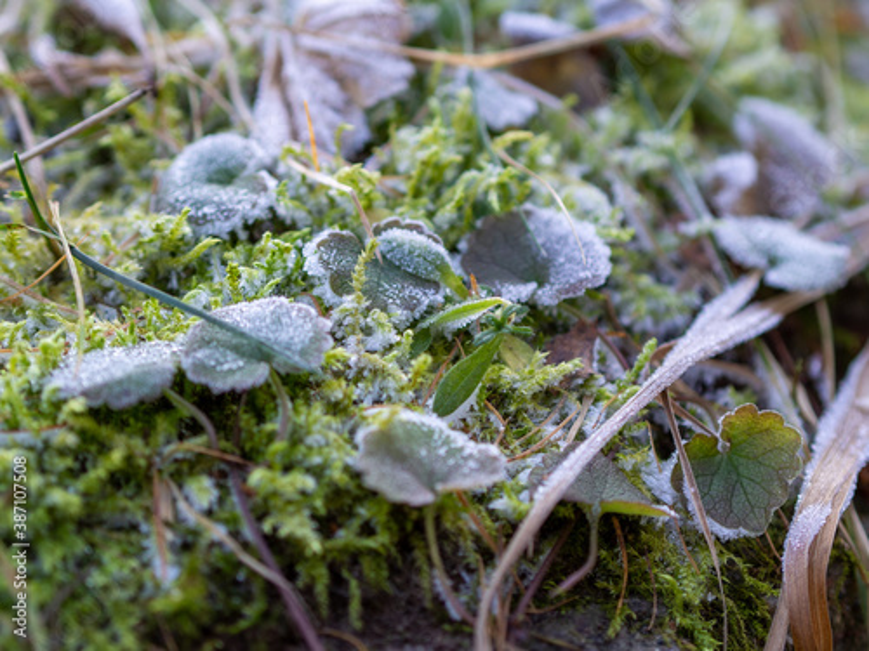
| depth of the frost-covered leaf @ (423,459) | 0.120 m. |
| the frozen plant @ (388,276) estimated length | 0.026 m. |
| viewer distance to the plant stem @ (440,566) | 0.120 m. |
